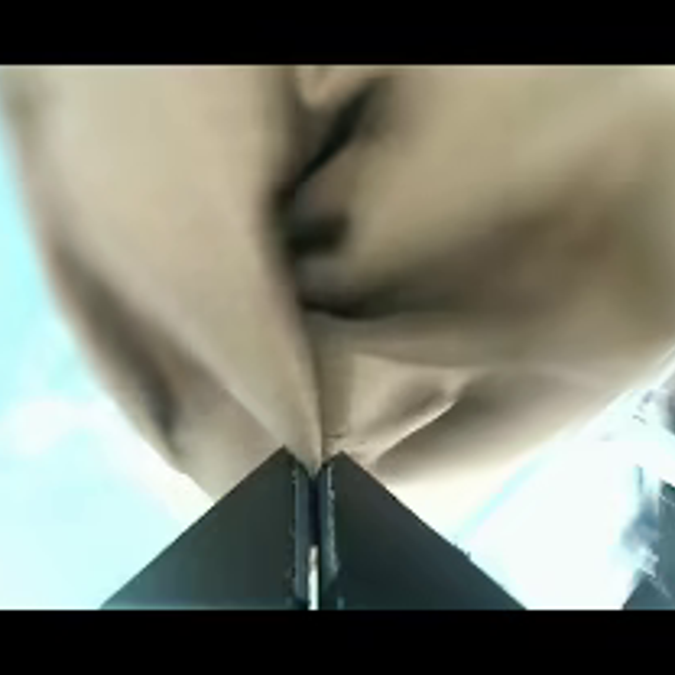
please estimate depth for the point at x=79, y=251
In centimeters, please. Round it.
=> 23 cm.
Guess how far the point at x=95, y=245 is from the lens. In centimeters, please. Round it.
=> 23 cm.
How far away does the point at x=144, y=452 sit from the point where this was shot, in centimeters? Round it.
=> 28 cm.
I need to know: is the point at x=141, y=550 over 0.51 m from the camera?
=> No.
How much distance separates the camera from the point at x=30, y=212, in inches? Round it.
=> 9 in.
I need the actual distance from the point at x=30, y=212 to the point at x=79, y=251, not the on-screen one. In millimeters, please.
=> 17 mm.
